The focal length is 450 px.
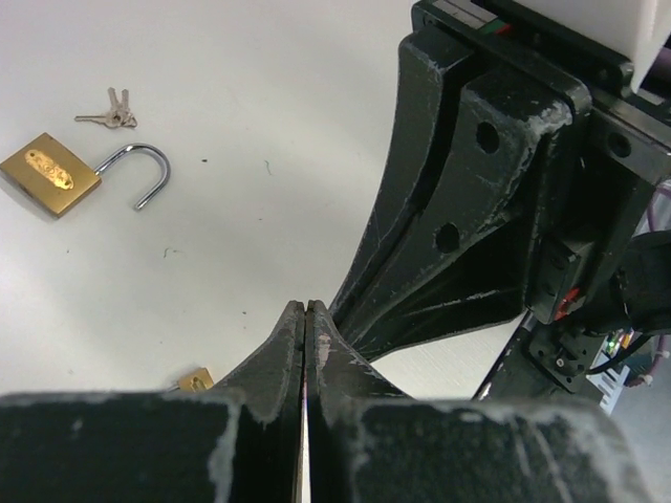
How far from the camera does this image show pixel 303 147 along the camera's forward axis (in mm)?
488

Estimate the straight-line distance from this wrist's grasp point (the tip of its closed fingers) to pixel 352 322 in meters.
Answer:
0.020

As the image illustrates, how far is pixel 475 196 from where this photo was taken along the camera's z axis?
0.388 feet

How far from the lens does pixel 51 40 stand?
0.439 meters

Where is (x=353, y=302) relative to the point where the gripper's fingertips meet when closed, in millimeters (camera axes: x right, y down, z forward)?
(16, -1, 13)

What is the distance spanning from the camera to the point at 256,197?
450 mm

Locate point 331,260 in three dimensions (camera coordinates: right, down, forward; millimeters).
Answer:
(-4, 9, 454)

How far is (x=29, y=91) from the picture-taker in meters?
0.414

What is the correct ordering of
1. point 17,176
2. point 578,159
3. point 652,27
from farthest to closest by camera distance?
point 17,176, point 578,159, point 652,27

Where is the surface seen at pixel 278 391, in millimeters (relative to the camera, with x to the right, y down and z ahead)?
(-10, 24, 78)

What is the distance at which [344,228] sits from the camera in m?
0.469

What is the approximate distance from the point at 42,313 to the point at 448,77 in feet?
1.225

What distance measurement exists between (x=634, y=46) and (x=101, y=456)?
0.115 meters

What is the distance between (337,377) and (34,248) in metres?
0.383

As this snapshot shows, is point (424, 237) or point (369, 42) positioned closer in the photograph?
point (424, 237)

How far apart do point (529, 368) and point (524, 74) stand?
439mm

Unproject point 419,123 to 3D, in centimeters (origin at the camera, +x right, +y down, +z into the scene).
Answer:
(2.3, -3.6, 12.7)

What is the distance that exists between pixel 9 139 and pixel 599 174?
18.19 inches

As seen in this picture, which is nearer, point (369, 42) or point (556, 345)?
point (556, 345)

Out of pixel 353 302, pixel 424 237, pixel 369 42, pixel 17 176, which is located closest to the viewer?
pixel 424 237

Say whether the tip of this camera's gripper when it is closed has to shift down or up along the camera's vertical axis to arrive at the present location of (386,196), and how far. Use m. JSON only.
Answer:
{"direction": "up", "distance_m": 0.037}

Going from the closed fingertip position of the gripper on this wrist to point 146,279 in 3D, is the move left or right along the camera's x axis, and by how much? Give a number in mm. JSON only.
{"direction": "left", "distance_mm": 157}

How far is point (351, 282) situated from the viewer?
16.1cm

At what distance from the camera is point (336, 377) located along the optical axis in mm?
86

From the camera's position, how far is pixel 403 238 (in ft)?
0.479

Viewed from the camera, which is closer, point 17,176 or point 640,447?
point 17,176

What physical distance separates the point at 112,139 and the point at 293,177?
17.9 cm
